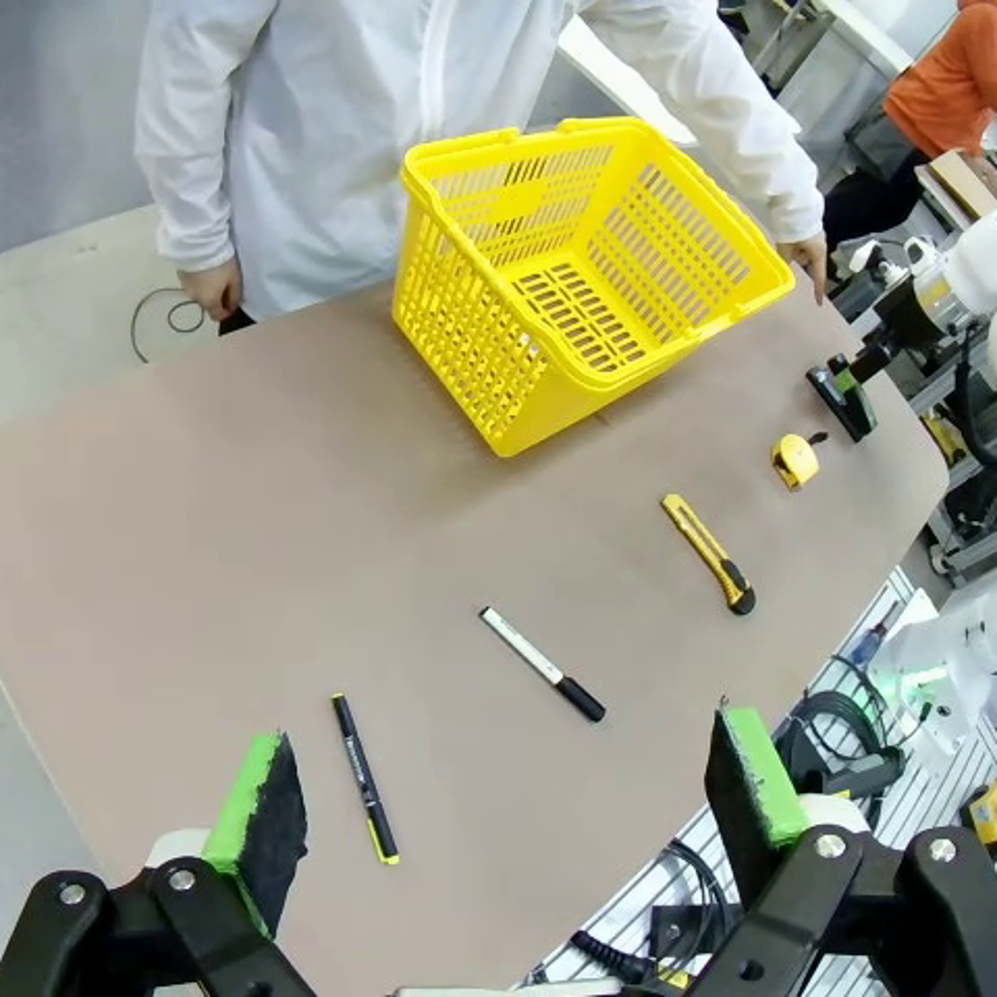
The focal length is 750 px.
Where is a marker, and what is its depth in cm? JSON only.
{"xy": [563, 684], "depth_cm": 61.1}
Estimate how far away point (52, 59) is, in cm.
196.0
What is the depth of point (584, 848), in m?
0.56
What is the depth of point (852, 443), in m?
0.91
